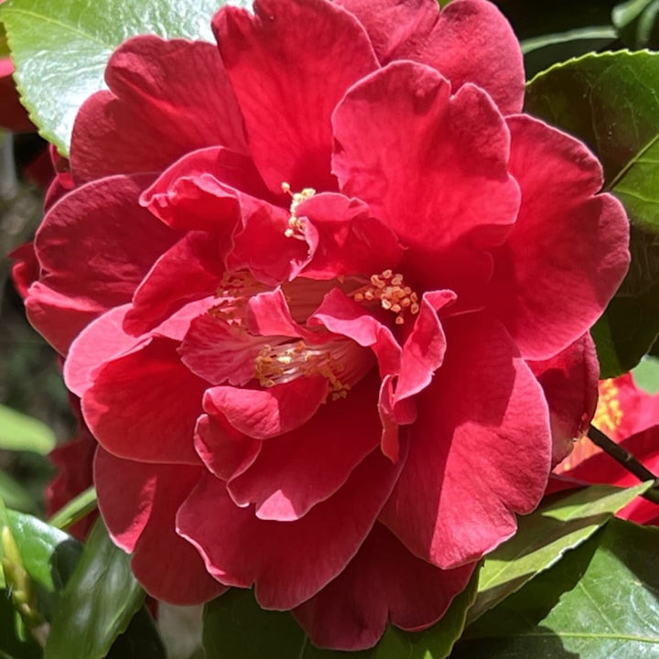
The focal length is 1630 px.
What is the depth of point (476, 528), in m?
0.262
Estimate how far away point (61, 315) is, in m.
0.300
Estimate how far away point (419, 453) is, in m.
0.275
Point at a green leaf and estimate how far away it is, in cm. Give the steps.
Position in the image: (288, 637)
Opposite edges: (203, 631), (461, 631)
Size in pixels = 461 - 203 = 258 px
True size ≈ 4.8 cm
Distance from the camera = focal length * true size / size in pixels = 1630 * 4.8 / 258 = 30.3 cm
